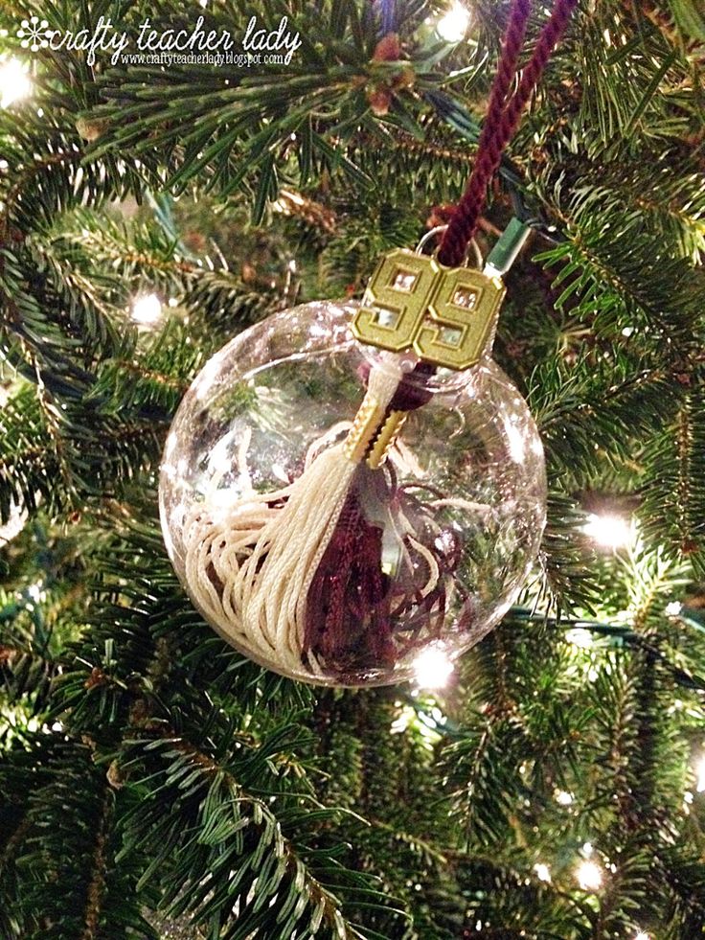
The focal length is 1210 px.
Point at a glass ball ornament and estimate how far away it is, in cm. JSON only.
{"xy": [380, 520], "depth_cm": 25.3}
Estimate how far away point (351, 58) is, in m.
0.224
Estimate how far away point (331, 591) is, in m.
0.255
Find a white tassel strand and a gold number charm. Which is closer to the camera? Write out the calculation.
White tassel strand: pixel (279, 540), depth ≈ 25.4 cm
Gold number charm: pixel (428, 309), depth ≈ 22.5 cm
Compare the depths: 22.5 < 25.4
Answer: gold number charm
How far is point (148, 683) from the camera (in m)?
0.302
